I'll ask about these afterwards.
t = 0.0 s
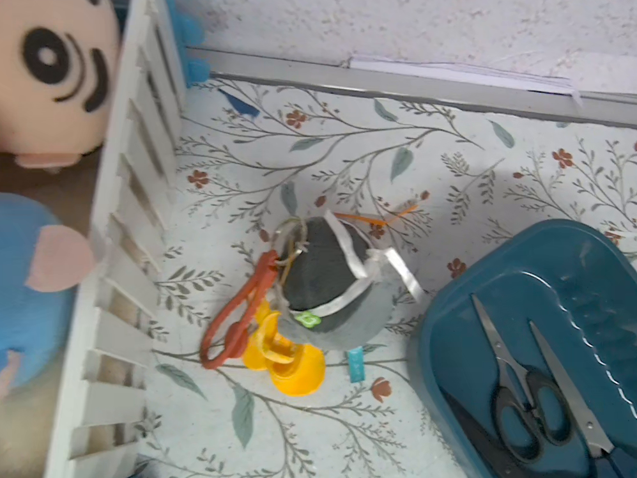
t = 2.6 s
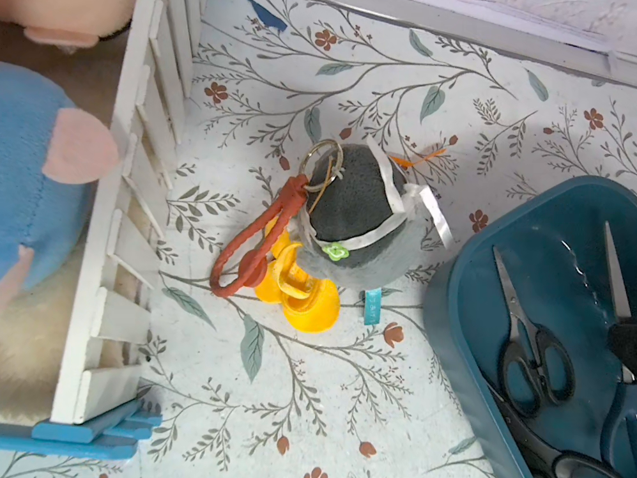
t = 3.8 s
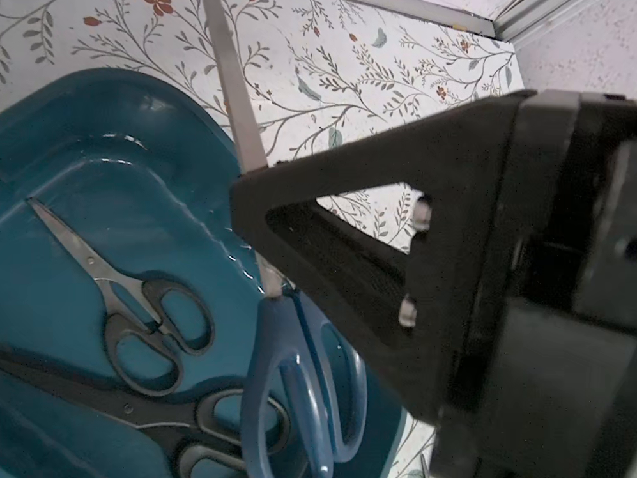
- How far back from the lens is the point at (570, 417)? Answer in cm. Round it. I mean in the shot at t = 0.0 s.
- ~29 centimetres.
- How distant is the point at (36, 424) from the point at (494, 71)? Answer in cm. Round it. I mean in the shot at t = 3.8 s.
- ~52 centimetres.
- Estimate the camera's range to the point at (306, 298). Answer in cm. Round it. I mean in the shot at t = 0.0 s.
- ~24 centimetres.
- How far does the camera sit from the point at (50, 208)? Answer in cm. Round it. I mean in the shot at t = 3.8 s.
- ~22 centimetres.
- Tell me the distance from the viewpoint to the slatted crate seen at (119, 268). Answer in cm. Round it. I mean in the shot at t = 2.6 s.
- ~20 centimetres.
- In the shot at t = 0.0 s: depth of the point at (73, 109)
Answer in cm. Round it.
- ~23 centimetres.
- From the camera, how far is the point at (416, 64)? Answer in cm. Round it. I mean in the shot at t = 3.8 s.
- ~42 centimetres.
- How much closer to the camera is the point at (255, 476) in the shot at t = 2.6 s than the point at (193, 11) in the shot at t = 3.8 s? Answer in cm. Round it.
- 4 centimetres.
